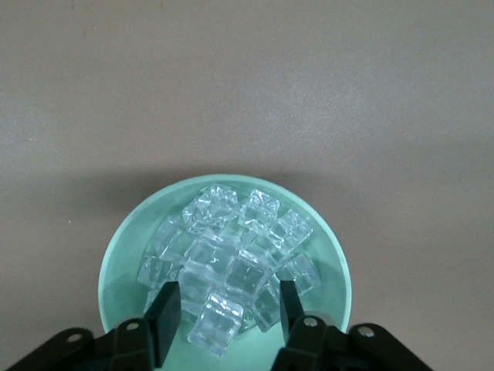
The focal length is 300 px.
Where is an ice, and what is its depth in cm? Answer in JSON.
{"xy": [218, 322], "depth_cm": 18.0}
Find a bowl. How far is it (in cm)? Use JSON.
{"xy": [252, 351], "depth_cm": 18.7}
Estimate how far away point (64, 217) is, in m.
0.21
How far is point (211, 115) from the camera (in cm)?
20.0
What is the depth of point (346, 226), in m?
0.21
